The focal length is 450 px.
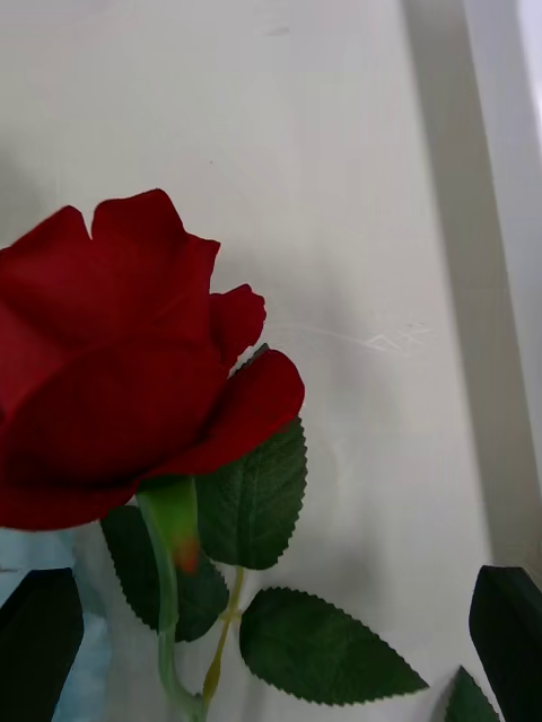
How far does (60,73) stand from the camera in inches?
6.23

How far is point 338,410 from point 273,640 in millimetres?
85

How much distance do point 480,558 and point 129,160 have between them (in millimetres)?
189

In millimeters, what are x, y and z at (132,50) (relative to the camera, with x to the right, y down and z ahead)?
(-47, -112, 157)

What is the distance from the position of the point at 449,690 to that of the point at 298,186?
0.187 meters

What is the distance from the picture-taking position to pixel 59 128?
159 millimetres

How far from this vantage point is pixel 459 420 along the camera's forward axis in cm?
15.5

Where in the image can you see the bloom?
(125, 361)

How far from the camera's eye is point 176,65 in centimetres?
15.7

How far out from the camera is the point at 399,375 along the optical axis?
156mm

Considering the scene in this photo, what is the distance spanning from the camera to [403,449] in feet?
0.511

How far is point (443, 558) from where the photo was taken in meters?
0.156

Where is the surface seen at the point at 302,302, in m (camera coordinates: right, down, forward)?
(0.013, -0.021, 0.156)

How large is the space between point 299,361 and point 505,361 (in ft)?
0.235

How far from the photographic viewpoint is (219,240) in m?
0.157
